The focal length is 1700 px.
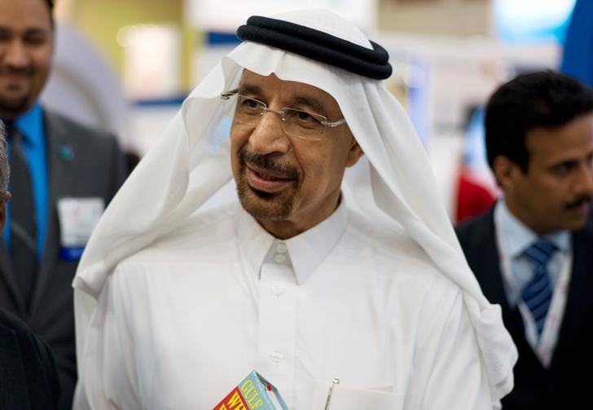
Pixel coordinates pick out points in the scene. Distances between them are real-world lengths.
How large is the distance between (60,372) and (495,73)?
9.62m

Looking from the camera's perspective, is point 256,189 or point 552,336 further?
point 552,336

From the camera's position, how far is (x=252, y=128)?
4.51 m

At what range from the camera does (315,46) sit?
171 inches

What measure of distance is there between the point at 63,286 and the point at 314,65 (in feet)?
5.67

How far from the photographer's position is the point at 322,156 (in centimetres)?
456

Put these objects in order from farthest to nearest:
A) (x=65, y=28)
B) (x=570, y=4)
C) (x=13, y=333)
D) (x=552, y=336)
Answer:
1. (x=570, y=4)
2. (x=65, y=28)
3. (x=552, y=336)
4. (x=13, y=333)

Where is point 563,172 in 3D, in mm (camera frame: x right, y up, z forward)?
(974, 119, 6219)

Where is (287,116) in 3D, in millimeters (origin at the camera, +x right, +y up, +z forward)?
(-25, 234, 4494)

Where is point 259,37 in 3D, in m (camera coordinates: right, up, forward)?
(-0.10, 0.44, 4.43)

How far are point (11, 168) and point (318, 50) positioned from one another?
1837mm

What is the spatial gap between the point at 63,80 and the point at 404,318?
5.73 metres

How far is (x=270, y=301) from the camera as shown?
14.9ft

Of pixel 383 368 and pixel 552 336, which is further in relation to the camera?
pixel 552 336

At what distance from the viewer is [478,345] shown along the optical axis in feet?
15.0

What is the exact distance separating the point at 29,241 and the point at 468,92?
9179mm

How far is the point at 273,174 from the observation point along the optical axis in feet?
14.6

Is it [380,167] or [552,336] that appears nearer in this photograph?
[380,167]

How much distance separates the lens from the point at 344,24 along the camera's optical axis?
15.3 ft

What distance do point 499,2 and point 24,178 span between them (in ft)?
42.4

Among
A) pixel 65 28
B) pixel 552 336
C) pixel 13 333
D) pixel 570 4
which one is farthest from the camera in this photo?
pixel 570 4

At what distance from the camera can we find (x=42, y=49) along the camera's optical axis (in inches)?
238

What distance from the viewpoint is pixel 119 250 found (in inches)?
187
